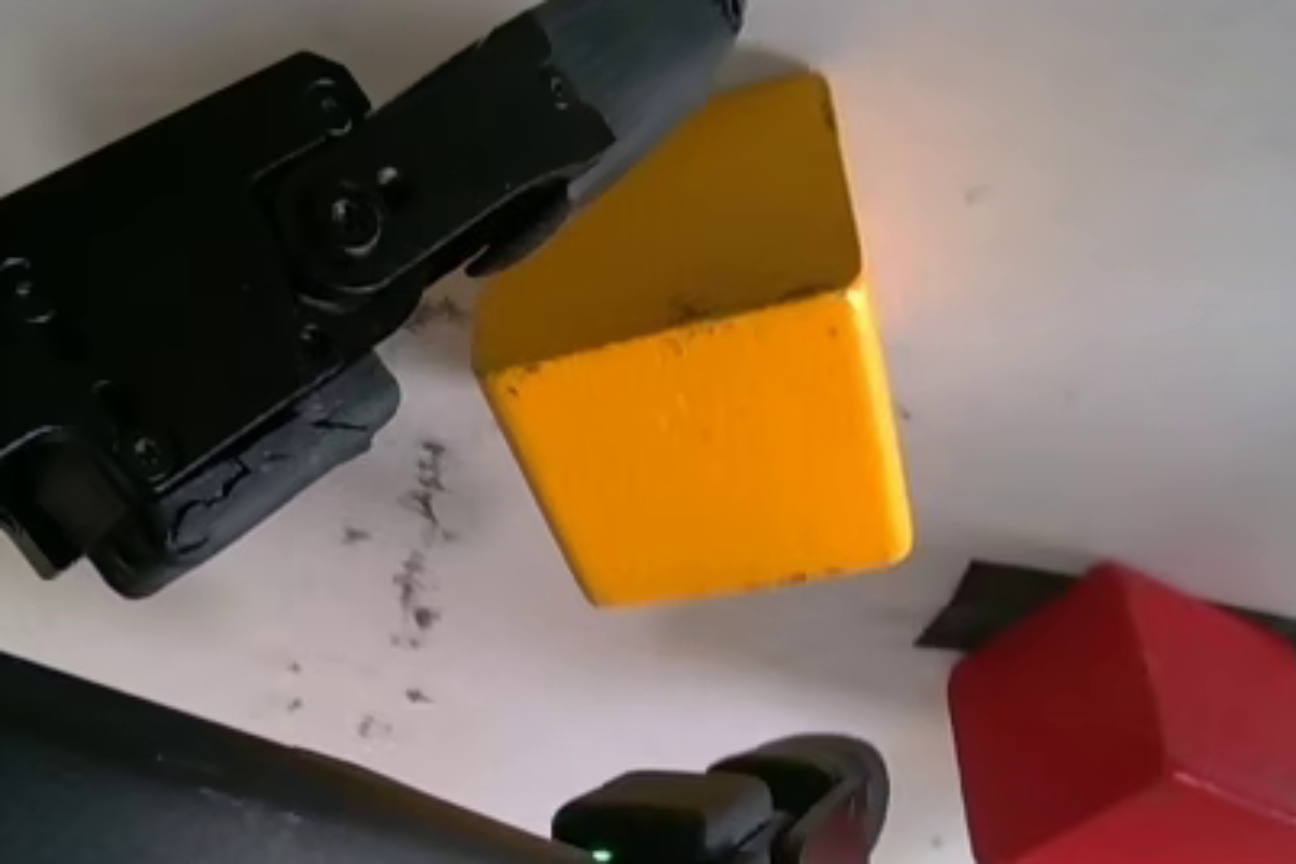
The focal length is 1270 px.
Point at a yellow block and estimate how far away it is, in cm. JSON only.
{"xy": [681, 375], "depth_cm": 14.9}
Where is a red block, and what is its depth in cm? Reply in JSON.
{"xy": [1149, 772], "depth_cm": 21.8}
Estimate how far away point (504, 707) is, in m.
0.294
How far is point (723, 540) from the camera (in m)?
0.168
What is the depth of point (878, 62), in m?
0.170
